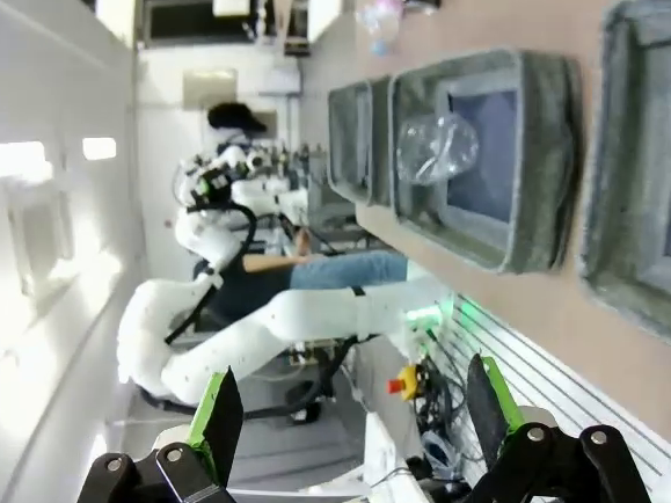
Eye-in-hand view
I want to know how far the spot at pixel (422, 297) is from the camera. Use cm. 94.3 cm
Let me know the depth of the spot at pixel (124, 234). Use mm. 4701 mm
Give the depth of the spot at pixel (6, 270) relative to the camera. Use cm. 198.5 cm
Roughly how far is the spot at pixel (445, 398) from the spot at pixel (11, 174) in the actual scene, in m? 2.741 m
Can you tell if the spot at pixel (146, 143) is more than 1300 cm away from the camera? no
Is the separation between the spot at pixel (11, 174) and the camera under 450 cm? yes
